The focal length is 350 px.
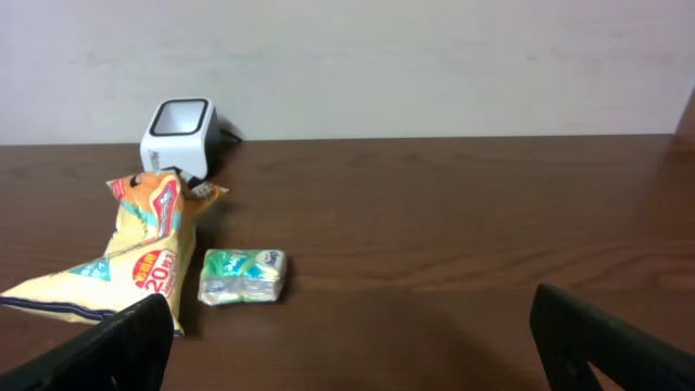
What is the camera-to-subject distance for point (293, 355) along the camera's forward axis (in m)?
0.269

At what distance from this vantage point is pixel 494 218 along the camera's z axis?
0.412m

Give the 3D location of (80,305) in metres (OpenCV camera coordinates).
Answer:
(-0.193, 0.082, 0.255)

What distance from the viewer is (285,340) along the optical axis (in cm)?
28.0

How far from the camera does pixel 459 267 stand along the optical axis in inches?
13.56

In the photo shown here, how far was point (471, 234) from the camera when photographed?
0.389m

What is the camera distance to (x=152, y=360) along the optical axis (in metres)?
0.085

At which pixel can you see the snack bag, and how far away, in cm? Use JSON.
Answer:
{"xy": [130, 250], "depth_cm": 28.5}

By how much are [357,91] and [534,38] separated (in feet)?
0.931

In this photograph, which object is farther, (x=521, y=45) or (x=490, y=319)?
(x=521, y=45)

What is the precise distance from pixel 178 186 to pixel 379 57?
36.8 centimetres

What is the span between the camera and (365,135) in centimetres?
61.8

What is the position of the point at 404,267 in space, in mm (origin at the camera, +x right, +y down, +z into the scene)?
(59, 72, 346)

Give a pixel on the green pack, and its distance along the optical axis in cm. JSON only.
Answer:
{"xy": [243, 276], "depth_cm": 29.4}

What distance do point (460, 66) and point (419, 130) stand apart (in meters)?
0.121

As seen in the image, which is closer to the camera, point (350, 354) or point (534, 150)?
point (350, 354)

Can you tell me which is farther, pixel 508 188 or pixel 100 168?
pixel 100 168

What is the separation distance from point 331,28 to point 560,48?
358 millimetres

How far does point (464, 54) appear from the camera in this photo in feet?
1.807
